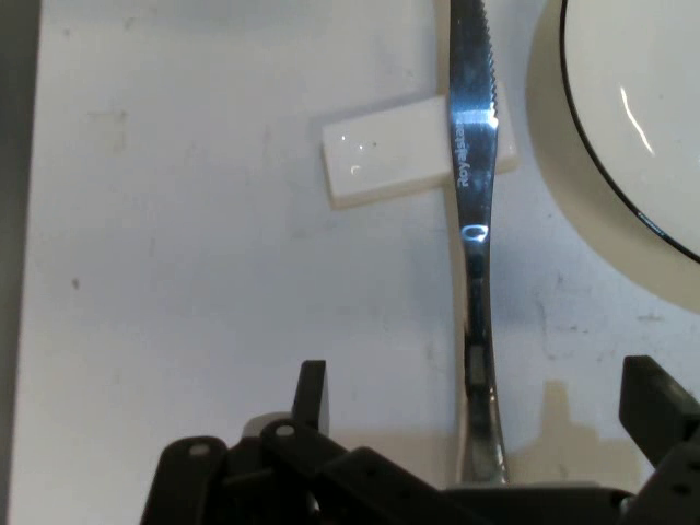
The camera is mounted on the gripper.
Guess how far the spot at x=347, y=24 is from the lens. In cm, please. It's 28.7 cm away.
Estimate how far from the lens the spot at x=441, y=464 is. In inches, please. About 10.2 in from the camera.
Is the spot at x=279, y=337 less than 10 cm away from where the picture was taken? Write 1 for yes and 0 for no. 0
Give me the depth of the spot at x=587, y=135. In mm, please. Approximately 240 mm.
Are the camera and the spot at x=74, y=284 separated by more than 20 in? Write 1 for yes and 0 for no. 0
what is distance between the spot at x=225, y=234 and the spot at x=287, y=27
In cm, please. Approximately 9.5 cm.
